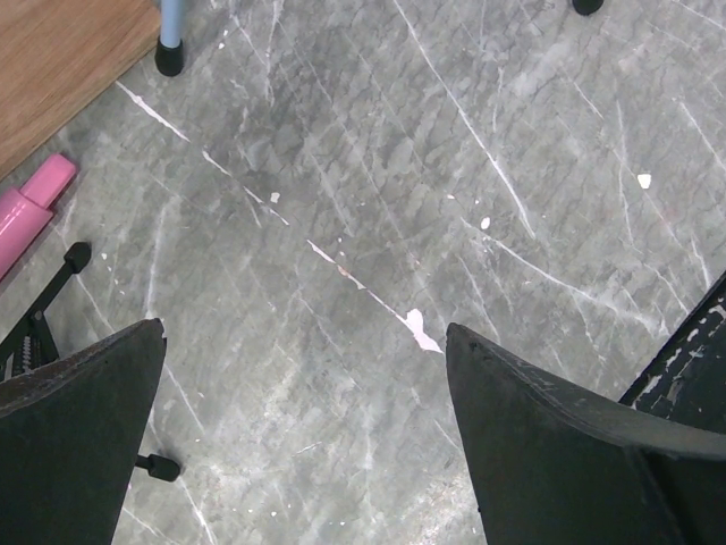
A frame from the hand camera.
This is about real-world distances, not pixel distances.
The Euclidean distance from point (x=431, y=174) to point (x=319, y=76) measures 10.6 cm.
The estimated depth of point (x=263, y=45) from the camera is 34.9 cm.
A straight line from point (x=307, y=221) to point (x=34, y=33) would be 24.8 cm long.
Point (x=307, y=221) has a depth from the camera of 33.3 cm.
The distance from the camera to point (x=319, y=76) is 34.6 cm.
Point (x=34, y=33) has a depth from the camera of 33.9 cm.
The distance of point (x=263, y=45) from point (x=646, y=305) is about 31.3 cm.
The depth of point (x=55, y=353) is 31.5 cm.
